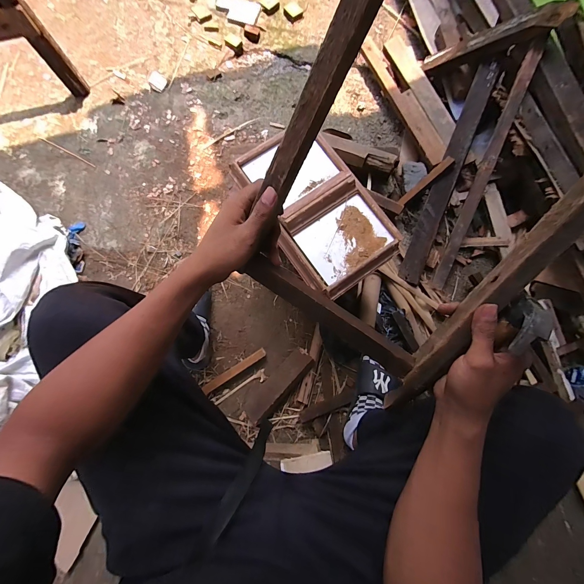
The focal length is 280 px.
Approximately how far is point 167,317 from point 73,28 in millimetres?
1526

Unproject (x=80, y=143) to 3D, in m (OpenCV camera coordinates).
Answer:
(-0.746, -0.523, 0.980)

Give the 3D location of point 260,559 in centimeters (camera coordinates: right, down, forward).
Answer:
(-4.0, 34.0, 35.3)

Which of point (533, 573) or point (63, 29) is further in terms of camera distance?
point (63, 29)

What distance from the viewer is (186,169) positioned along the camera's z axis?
95.9 cm

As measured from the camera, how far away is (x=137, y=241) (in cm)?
90.2

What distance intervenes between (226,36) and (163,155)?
0.568 metres

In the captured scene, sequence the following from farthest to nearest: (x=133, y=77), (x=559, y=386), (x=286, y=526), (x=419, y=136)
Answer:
(x=133, y=77) → (x=419, y=136) → (x=559, y=386) → (x=286, y=526)

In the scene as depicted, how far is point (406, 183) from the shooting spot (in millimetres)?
897

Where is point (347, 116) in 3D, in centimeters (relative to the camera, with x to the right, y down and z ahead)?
(20.4, -64.0, 101.0)

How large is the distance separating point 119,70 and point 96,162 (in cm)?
40.1

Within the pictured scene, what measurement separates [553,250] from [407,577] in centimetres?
36.4

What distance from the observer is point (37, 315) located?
35.0 cm

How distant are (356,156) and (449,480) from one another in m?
0.829

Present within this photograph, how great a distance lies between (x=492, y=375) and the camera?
0.281 meters

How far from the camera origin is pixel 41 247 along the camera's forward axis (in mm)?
842

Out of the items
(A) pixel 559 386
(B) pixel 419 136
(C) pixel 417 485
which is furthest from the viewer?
(B) pixel 419 136

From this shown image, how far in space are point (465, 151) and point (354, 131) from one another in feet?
1.236

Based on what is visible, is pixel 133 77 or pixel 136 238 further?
pixel 133 77

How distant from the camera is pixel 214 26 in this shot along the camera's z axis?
3.590 feet

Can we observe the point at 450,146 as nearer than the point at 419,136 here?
Yes

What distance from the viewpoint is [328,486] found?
421 millimetres

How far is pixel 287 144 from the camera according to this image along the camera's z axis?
10.67 inches
